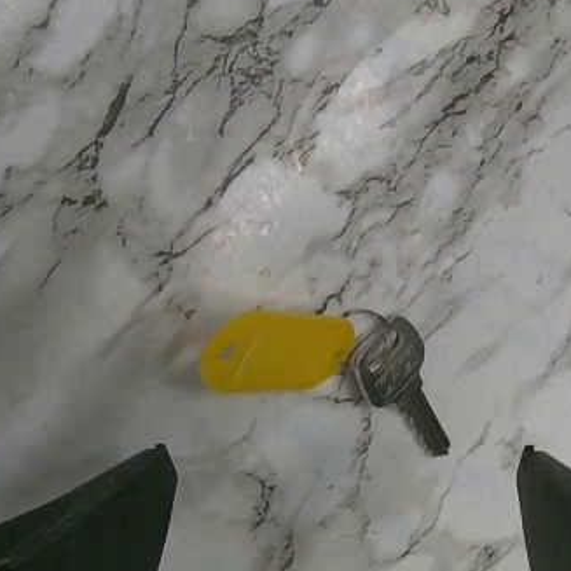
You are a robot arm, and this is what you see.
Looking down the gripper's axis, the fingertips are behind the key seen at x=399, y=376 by 0.049 meters.
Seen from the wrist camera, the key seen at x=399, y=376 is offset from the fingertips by 0.014 meters to the right.
